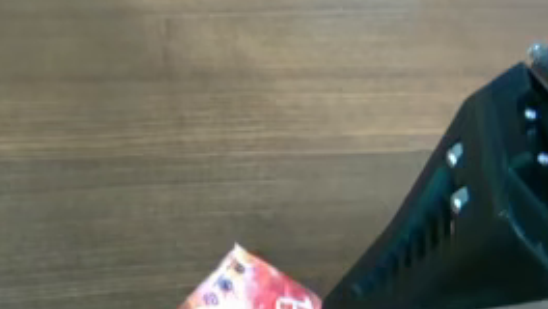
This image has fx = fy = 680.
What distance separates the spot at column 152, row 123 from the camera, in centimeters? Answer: ~30.4 cm
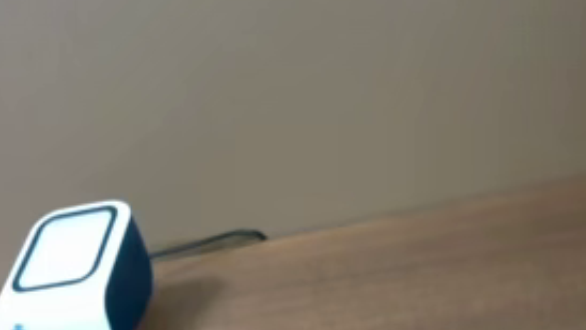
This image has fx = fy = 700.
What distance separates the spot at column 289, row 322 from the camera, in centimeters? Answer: ~50.0 cm
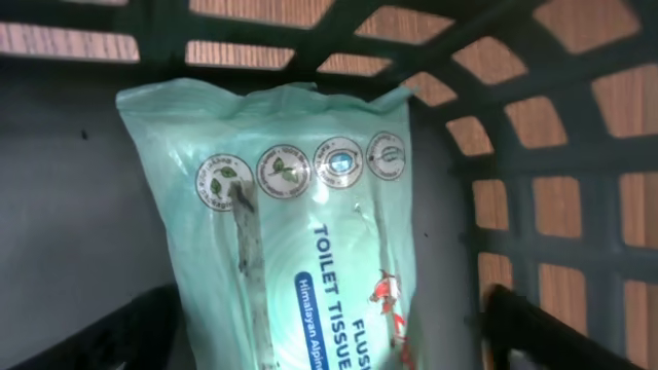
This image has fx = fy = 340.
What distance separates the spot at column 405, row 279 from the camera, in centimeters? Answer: ~10.6 cm
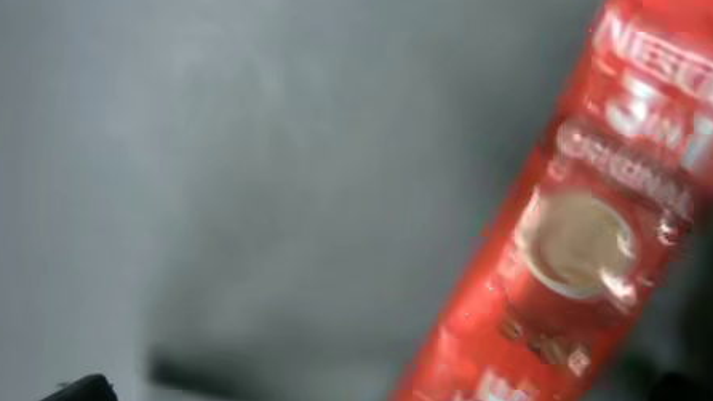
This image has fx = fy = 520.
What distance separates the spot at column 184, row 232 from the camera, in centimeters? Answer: ~10.5 cm
